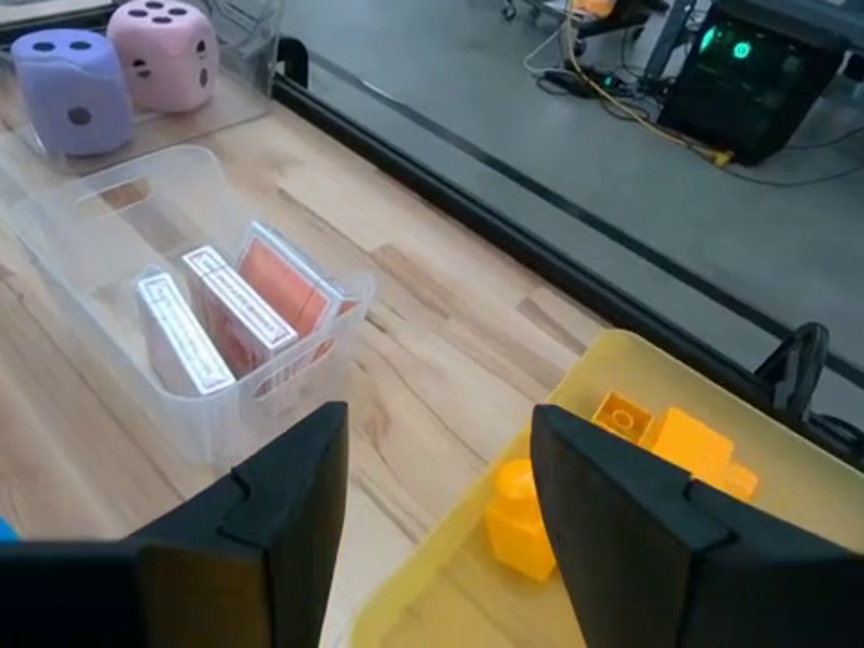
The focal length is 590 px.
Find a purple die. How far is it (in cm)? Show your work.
Position in the image: (69, 71)
Edges: (25, 103), (123, 79)
Apparent size = sqrt((123 - 25)^2 + (103 - 79)^2) = 101 px
Physical size: about 8.0 cm
Distance = focal length * physical size / apparent size = 590 * 8.0 / 101 = 46.7 cm
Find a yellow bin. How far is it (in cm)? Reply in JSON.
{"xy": [452, 602], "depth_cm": 30.7}
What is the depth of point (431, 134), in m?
2.398
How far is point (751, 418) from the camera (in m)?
0.332
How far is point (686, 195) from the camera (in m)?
2.301
